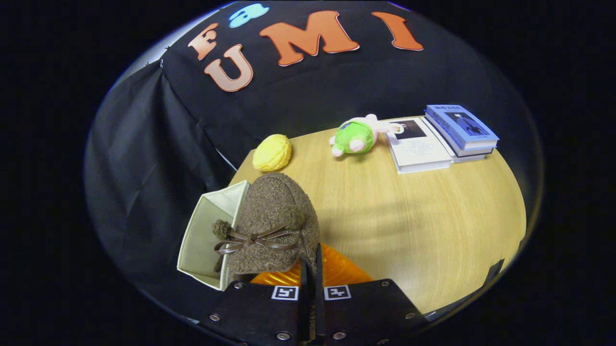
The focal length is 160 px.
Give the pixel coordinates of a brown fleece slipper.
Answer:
(274, 226)

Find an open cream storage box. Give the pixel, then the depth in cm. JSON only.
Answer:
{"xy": [202, 240], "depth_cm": 31.1}

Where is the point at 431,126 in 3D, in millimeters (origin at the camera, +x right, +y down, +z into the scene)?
(422, -216, 407)

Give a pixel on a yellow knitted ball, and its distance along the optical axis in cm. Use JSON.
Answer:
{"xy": [272, 152], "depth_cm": 54.8}

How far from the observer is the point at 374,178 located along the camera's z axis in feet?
1.327

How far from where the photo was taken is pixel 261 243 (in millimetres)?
109

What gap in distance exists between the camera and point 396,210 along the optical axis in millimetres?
315

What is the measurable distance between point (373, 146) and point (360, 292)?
1.669 ft

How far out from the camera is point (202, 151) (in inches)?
33.77

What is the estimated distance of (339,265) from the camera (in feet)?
0.321

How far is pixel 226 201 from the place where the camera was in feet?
1.222

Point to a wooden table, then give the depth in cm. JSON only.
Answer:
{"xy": [423, 216], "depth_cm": 27.2}

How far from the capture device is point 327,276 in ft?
0.276

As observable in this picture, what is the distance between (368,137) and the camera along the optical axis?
40.5 centimetres

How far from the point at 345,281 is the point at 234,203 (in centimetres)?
37.6

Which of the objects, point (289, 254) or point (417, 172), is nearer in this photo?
point (289, 254)

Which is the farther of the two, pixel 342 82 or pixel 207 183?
pixel 207 183

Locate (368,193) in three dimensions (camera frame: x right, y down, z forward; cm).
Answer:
(14.1, 4.1, 37.9)

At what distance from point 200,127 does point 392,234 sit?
1.213 meters

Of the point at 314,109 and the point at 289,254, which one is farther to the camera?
the point at 314,109

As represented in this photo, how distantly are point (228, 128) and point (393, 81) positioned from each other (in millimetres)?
961
